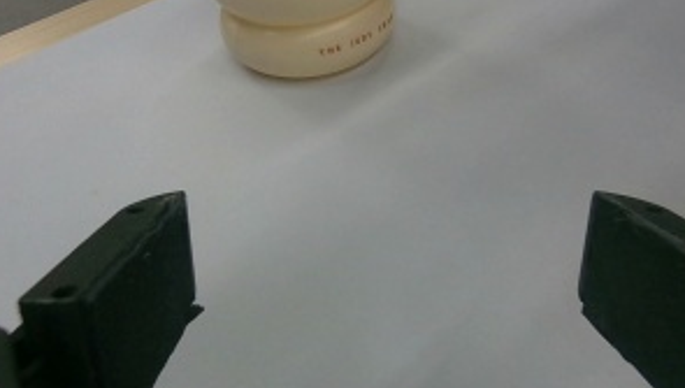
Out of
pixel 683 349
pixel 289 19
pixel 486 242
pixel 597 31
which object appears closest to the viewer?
pixel 683 349

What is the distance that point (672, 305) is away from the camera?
0.076 metres

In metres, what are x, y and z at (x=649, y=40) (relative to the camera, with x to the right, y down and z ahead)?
(0.175, -0.087, 0.281)

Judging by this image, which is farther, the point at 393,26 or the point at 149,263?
the point at 393,26

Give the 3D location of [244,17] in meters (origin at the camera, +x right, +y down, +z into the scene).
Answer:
(-0.050, -0.091, 0.257)

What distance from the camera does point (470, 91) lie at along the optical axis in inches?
10.51

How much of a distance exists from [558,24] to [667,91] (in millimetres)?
79

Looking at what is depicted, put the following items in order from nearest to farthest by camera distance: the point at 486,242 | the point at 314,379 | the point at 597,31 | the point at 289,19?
the point at 314,379
the point at 486,242
the point at 289,19
the point at 597,31

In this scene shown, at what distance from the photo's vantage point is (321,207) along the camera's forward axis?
0.732 feet

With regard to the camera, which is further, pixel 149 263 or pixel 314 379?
pixel 314 379

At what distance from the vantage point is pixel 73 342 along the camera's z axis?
6.5cm

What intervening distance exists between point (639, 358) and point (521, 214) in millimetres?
131

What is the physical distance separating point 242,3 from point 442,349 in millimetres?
187

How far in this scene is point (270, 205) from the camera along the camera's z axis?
8.92 inches

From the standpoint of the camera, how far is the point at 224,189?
236 mm

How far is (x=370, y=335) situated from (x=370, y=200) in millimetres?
63

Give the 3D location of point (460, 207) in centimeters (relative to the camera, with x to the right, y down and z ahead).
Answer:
(5.1, 0.6, 21.6)

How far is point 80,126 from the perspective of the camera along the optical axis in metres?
0.279

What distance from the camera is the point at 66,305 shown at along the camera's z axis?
0.064m

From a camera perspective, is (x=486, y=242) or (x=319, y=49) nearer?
(x=486, y=242)

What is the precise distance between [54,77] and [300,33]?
0.553 feet

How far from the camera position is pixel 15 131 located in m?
0.281

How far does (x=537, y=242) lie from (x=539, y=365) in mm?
51
